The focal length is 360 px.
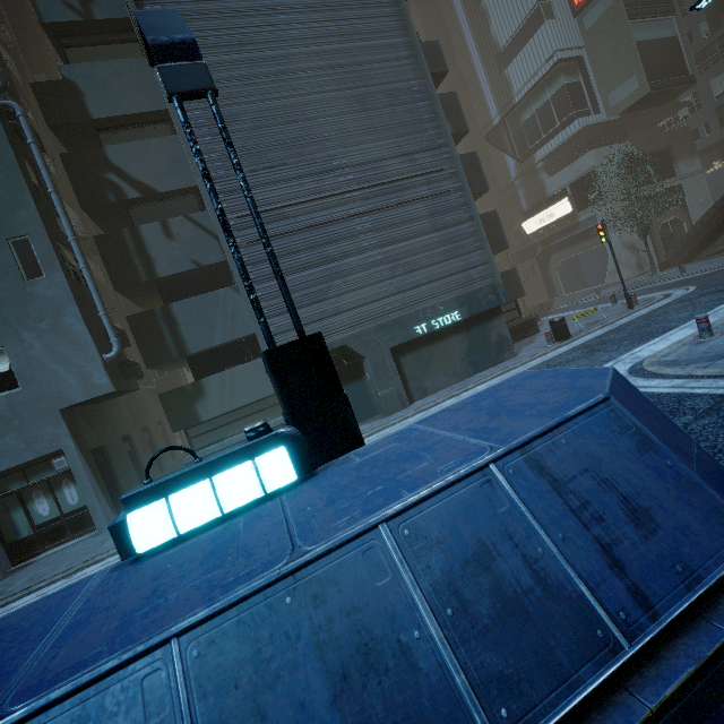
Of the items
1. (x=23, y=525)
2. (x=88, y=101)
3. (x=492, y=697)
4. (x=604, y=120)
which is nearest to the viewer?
(x=492, y=697)

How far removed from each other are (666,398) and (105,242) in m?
16.6

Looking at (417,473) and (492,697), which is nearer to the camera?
(492,697)

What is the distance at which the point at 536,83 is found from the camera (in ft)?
96.4

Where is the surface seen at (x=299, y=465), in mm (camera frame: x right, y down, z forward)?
(-457, 753, 2633)

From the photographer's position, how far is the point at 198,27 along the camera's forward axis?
11289 mm

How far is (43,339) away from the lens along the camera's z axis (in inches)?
430

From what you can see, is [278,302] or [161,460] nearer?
[278,302]

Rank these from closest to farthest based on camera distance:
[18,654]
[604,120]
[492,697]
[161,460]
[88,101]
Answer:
[492,697]
[18,654]
[88,101]
[161,460]
[604,120]

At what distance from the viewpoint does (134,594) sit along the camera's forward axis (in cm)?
188

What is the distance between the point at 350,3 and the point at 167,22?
13.2 metres

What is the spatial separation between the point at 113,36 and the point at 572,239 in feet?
108

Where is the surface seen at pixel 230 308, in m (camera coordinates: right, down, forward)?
(-5.09, -2.07, 13.98)

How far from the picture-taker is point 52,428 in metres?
10.9

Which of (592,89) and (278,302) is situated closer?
(278,302)

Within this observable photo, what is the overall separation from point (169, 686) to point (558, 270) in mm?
38689

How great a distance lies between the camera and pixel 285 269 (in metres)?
11.7

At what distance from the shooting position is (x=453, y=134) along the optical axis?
17.4m

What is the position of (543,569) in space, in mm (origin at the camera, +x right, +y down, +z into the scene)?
(816, 932, 1626)

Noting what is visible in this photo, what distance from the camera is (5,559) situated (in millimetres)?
10531

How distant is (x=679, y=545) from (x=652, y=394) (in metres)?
6.37

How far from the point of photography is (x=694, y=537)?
5.65 feet

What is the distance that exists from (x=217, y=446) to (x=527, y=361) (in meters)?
11.9
